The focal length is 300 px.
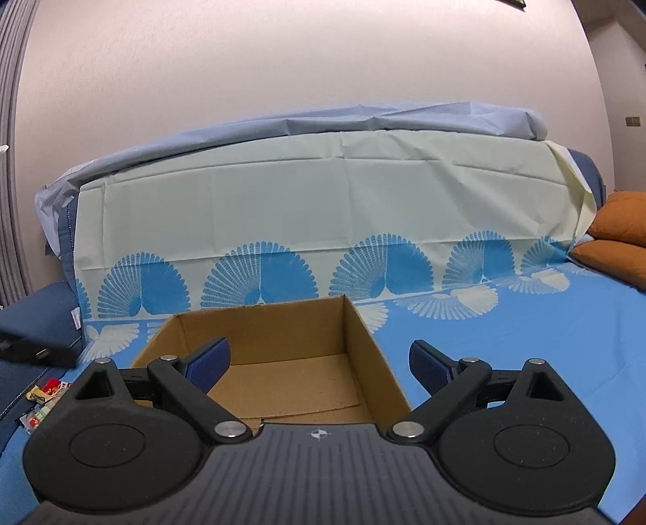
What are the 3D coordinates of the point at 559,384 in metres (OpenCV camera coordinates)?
(0.071, 0.034, 0.063)

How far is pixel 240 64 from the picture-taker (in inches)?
28.97

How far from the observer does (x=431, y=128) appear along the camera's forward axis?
30.01 inches

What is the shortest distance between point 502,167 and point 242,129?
0.759 meters

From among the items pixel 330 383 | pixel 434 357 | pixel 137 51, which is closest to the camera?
pixel 434 357

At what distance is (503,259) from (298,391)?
710mm

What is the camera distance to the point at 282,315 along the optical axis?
456 mm

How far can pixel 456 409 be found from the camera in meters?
0.064

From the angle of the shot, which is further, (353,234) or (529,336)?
(353,234)

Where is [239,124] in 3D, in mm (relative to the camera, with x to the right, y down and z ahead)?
(-205, -371, 687)

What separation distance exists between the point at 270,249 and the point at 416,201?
1.267 ft

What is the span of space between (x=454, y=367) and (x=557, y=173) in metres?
1.149

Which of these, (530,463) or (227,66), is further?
(227,66)

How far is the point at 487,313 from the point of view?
59.1 centimetres

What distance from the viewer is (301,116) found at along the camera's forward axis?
2.384ft

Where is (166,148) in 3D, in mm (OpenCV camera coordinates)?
(-393, -314, 656)

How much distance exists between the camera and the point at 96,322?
633mm

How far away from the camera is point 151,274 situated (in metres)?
0.656

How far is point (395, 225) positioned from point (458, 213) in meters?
0.196

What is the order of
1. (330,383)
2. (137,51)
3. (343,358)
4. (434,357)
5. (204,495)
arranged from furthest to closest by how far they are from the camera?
(137,51) → (343,358) → (330,383) → (434,357) → (204,495)

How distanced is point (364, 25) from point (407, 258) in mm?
798

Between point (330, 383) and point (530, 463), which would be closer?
point (530, 463)

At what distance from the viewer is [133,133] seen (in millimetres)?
728
